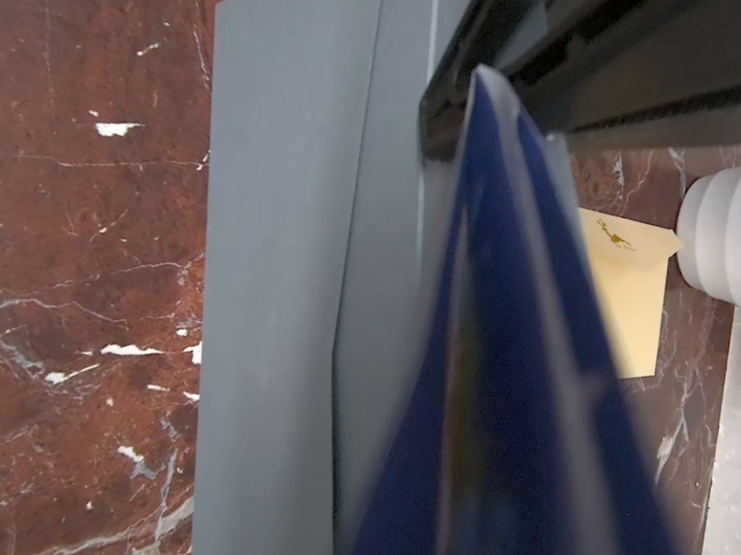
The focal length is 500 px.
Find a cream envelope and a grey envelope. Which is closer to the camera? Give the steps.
Cream envelope: at (626, 247), depth ≈ 36.4 cm
Grey envelope: at (331, 38), depth ≈ 13.3 cm
Depths: 13.3 < 36.4
Answer: grey envelope
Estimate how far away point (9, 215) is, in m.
0.16
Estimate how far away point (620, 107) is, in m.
0.07
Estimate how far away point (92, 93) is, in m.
0.17
